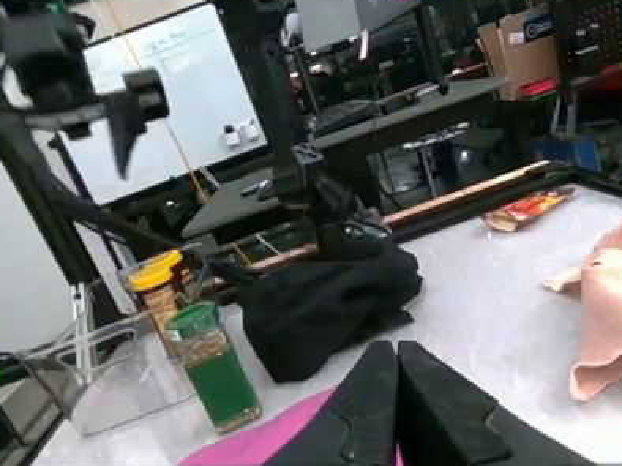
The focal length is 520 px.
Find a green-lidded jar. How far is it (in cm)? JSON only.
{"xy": [194, 329], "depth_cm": 41.6}
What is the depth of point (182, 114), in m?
3.081
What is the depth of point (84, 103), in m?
0.465
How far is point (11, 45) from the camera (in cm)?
43.0
